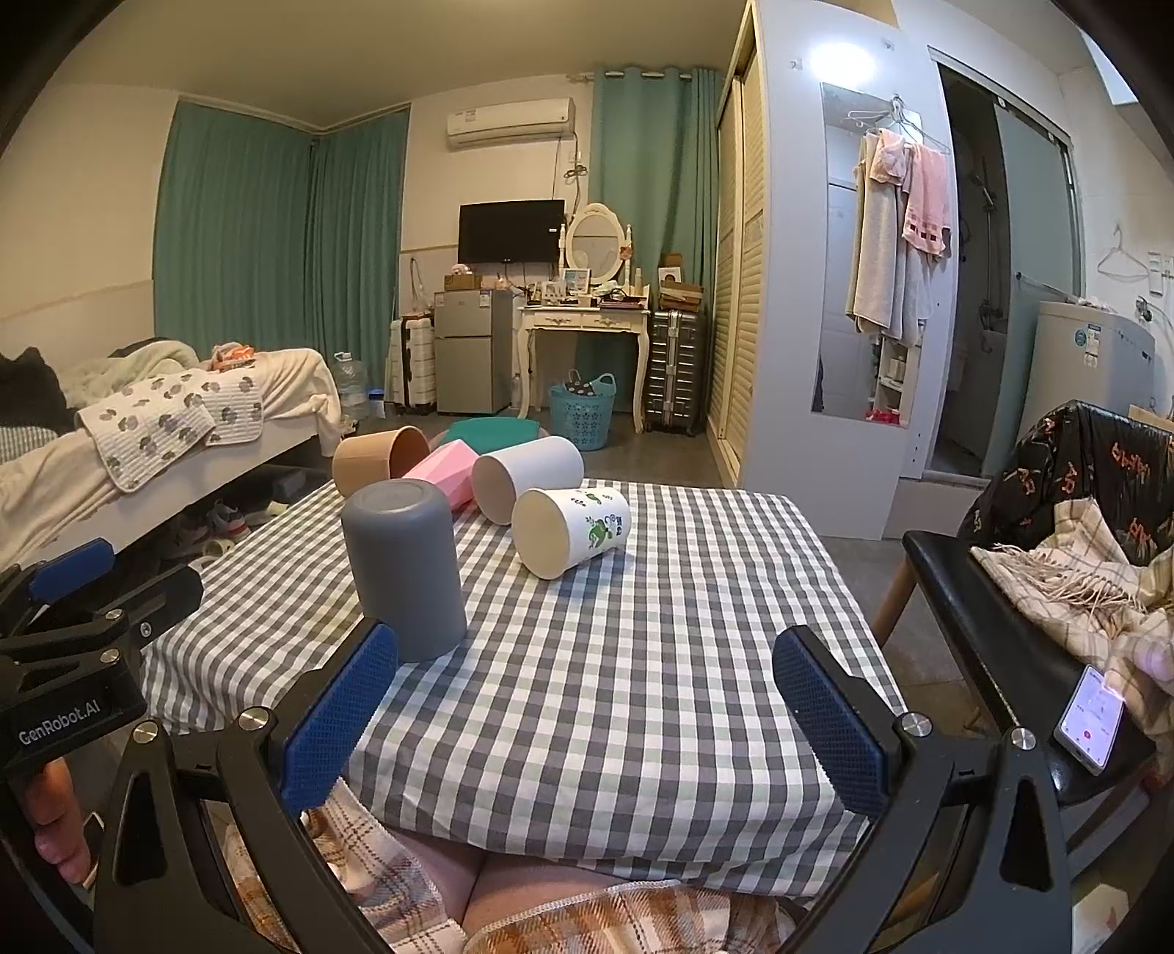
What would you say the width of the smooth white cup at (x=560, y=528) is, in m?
0.059 m
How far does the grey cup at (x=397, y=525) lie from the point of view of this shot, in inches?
9.1 in
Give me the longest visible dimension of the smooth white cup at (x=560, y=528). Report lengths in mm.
98 mm
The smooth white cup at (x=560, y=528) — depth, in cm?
32.9 cm
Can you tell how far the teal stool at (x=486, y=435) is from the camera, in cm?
85.6 cm
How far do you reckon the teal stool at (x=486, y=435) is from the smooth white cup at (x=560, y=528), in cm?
57.2 cm
